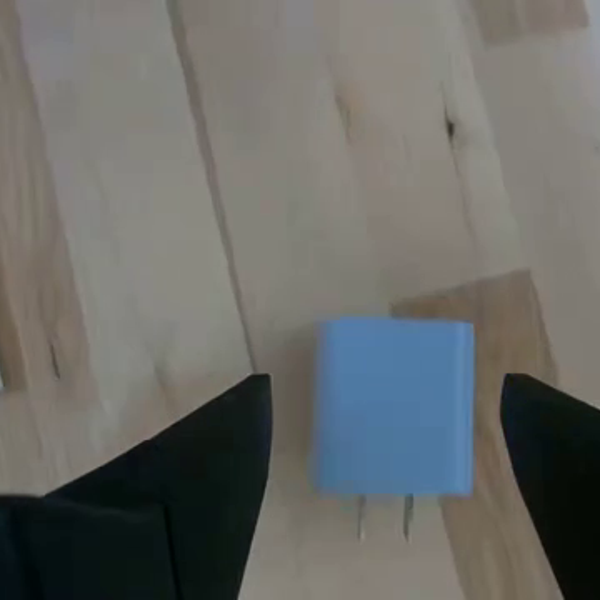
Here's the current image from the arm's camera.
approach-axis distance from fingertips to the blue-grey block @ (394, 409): 25 millimeters
